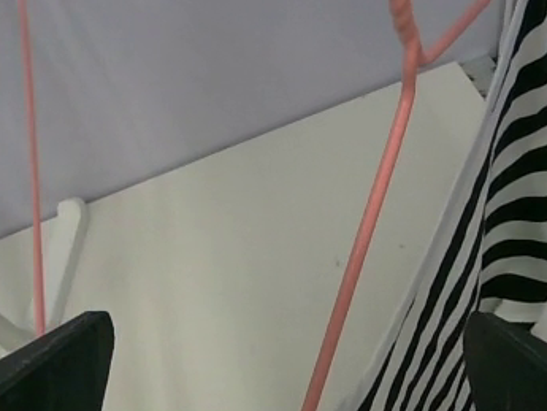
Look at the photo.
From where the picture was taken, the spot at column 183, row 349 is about 61.4 centimeters away.
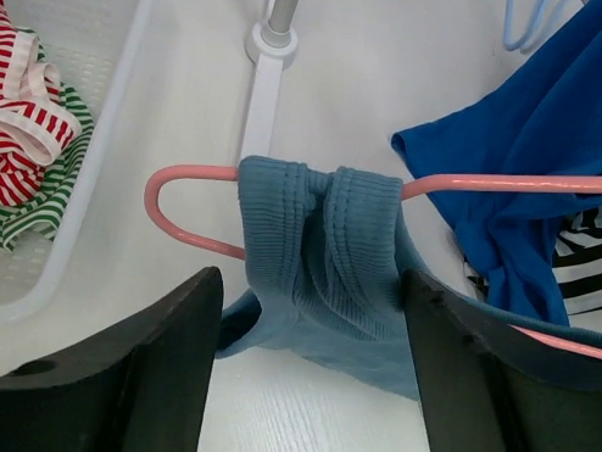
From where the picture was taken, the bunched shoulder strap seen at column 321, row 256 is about 14.9 centimeters away.
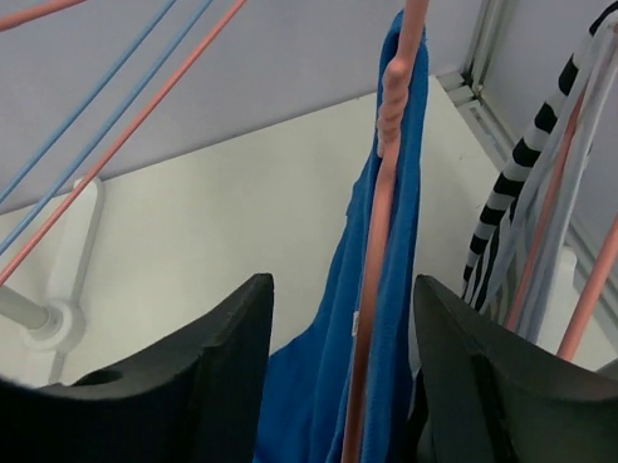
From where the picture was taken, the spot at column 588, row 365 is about 50.0 centimeters away.
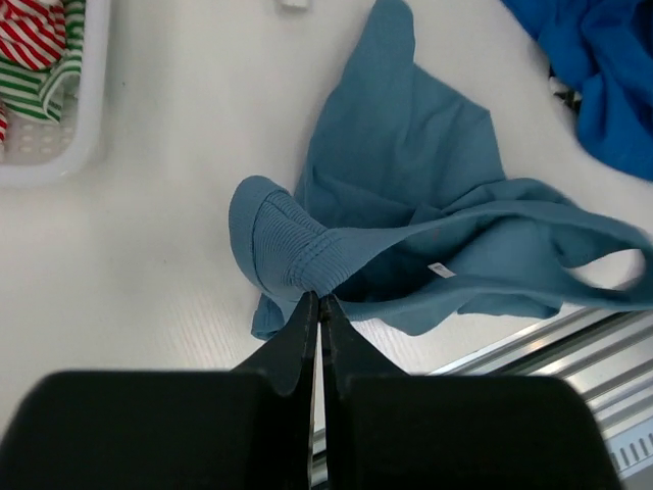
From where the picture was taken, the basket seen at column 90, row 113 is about 24.1 centimeters away.
